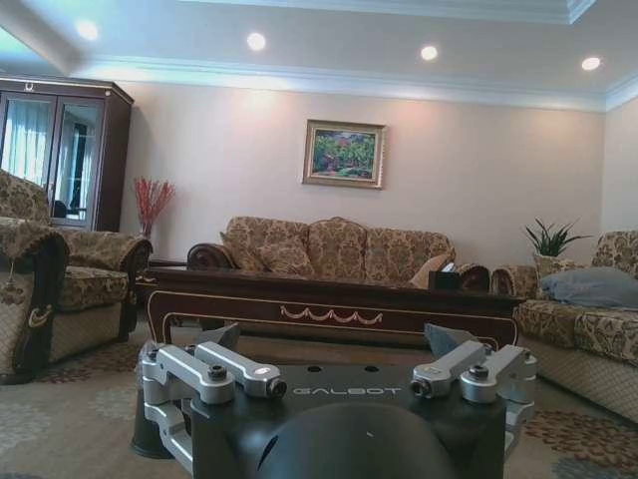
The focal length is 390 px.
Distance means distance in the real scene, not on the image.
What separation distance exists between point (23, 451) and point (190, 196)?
3.060 m

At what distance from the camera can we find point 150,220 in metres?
3.768

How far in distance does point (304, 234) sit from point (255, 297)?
1.880 metres

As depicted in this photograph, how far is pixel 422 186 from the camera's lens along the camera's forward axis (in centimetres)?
391.0

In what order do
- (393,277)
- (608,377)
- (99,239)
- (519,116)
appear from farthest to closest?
(519,116)
(393,277)
(99,239)
(608,377)

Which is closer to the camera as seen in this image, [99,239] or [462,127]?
[99,239]

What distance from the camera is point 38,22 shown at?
3.475 m

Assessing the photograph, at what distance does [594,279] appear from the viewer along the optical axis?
218.7 cm

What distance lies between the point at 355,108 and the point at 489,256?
200.6 cm

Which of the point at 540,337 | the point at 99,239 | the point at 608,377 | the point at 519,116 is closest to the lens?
the point at 608,377

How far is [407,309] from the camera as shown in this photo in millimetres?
1756

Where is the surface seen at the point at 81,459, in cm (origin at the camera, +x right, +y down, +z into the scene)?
(-65.1, 60.8, 108.4)

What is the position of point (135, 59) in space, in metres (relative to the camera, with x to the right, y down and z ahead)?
(-1.833, -1.876, 3.974)

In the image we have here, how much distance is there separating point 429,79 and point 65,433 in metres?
4.031

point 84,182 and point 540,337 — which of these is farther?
point 84,182

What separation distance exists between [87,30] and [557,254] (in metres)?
4.713

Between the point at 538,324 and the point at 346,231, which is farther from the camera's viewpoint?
the point at 346,231

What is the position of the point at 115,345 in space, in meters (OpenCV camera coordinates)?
(-1.186, 0.617, 2.318)

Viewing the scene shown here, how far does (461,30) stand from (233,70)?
2.175m

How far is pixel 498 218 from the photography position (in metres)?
3.878

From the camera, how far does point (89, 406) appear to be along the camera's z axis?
1.444 metres

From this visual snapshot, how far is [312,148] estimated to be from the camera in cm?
393.7

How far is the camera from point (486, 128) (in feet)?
12.879
